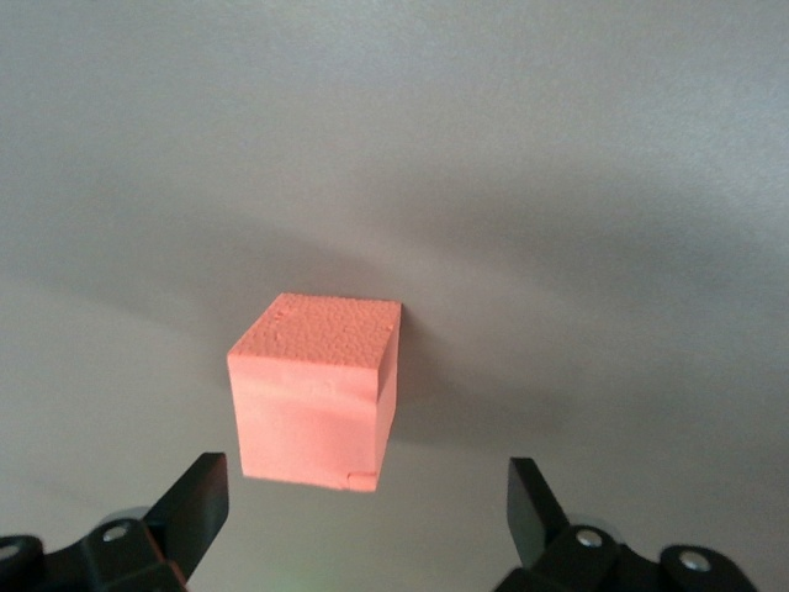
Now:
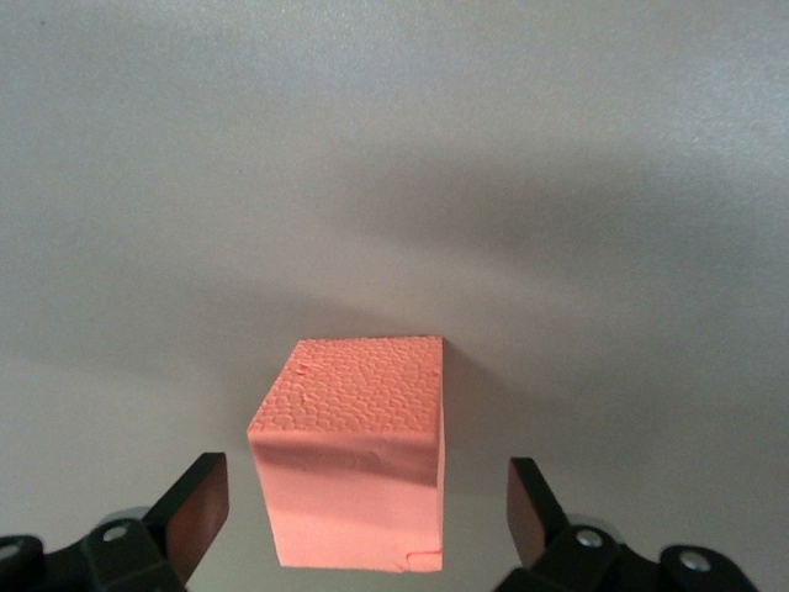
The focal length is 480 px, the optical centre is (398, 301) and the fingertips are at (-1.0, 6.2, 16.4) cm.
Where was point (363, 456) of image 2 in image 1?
[318, 385]
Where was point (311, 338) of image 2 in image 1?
[291, 292]
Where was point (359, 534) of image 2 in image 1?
[310, 453]
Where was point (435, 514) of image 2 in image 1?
[374, 442]
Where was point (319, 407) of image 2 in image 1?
[288, 343]
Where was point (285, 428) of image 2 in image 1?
[258, 355]
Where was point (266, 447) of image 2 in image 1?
[241, 369]
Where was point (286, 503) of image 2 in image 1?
[253, 420]
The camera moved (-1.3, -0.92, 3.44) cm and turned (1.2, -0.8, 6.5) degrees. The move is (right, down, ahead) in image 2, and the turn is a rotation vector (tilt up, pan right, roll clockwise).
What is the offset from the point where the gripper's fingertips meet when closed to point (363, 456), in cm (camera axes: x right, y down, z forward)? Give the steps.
Same point in image 1: (318, 385)
Lens distortion: small
Without the rotation = (318, 385) rotated by (-1.2, 0.8, -6.5) degrees = (335, 403)
Disparity in y = 403 - 456 = -53 px
Pixels from centre = 403 - 301 = 102 px
Depth = (focal length * move down - pixels from centre * move ahead) / disparity = (480 * (-0.92) - 102 * 3.44) / (-53) = (-441.6 - 350.88) / (-53) = -792.48 / (-53) = 15.0 cm
Right of the camera = (x - centre x) * depth / focal length = (363 - 398) * 15.0 / 480 = -1.1 cm
Down from the camera = (y - centre y) * depth / focal length = (456 - 301) * 15.0 / 480 = 4.8 cm
Offset = (right, down, depth) - fingertips = (-1.1, 4.8, 15.0) - (-1.0, 6.2, 16.4) = (-0.1, -1.4, -1.4) cm
Is that point where the fingertips would close? maybe
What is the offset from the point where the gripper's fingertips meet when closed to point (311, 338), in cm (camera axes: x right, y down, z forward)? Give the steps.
Same point in image 1: (291, 292)
Lens distortion: small
Without the rotation = (291, 292) rotated by (-1.2, 0.8, -6.5) degrees = (298, 314)
Disparity in y = 314 - 338 = -24 px
Pixels from centre = 314 - 301 = 13 px
Depth = (focal length * move down - pixels from centre * move ahead) / disparity = (480 * (-0.92) - 13 * 3.44) / (-24) = (-441.6 - 44.72) / (-24) = -486.32 / (-24) = 20.3 cm
Right of the camera = (x - centre x) * depth / focal length = (311 - 398) * 20.3 / 480 = -3.7 cm
Down from the camera = (y - centre y) * depth / focal length = (338 - 301) * 20.3 / 480 = 1.6 cm
Offset = (right, down, depth) - fingertips = (-3.7, 1.6, 20.3) - (-1.0, 6.2, 16.4) = (-2.7, -4.6, 3.9) cm
Is that point where the fingertips would close? no
